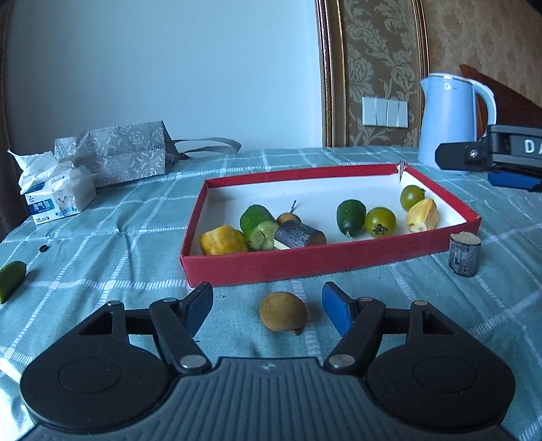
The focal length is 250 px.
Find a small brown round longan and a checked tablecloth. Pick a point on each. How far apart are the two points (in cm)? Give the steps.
Small brown round longan: at (283, 311), depth: about 15.7 cm
Checked tablecloth: at (102, 258), depth: about 24.6 cm
Difference across the image: about 20.3 cm
Depth difference = 24.6 - 15.7 = 8.9 cm
Total distance = sqrt(difference across the image^2 + depth difference^2) = sqrt(20.3^2 + 8.9^2) = 22.2 cm
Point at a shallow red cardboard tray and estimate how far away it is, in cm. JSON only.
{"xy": [325, 263], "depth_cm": 20.5}
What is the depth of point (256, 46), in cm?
62.5
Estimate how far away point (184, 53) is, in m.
0.62
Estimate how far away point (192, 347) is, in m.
0.07
